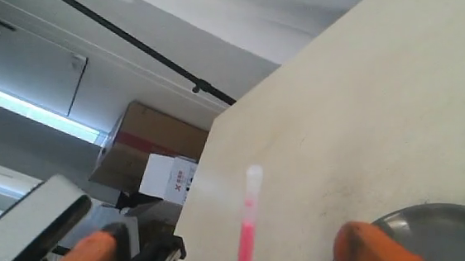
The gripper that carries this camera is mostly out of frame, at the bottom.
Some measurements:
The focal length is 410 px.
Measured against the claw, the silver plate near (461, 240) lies right.
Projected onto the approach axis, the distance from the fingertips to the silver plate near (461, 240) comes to 0.164 m.
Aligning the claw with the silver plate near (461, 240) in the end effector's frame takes 0.169 m right and 0.099 m down.
